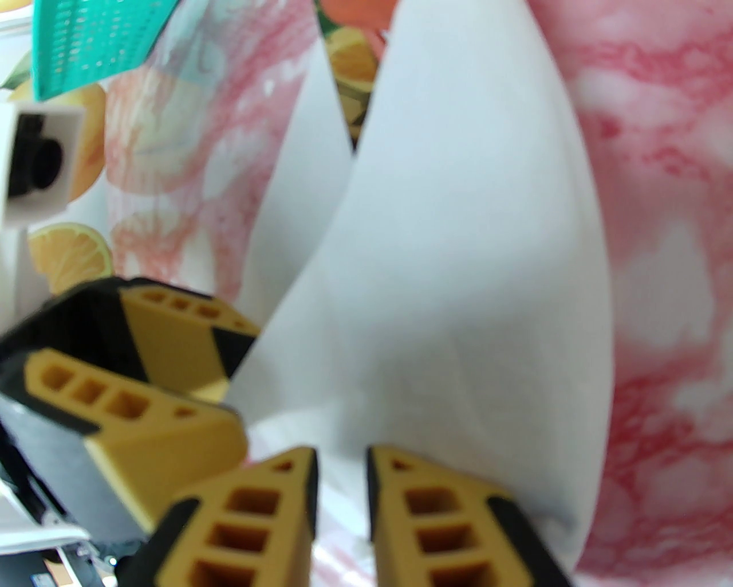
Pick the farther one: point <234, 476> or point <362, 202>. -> Point <362, 202>
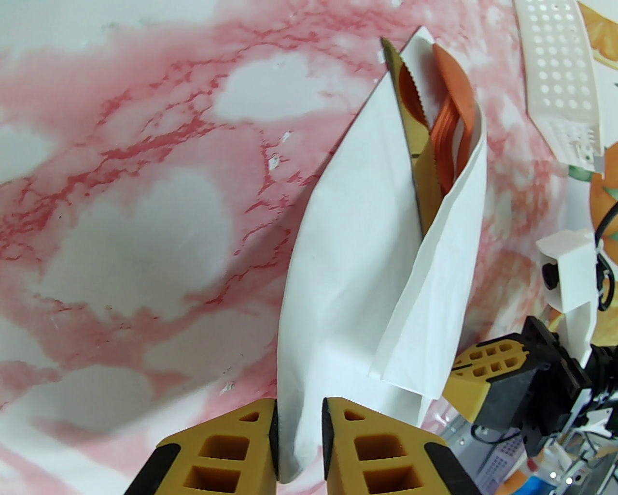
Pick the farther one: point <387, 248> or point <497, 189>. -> Point <497, 189>
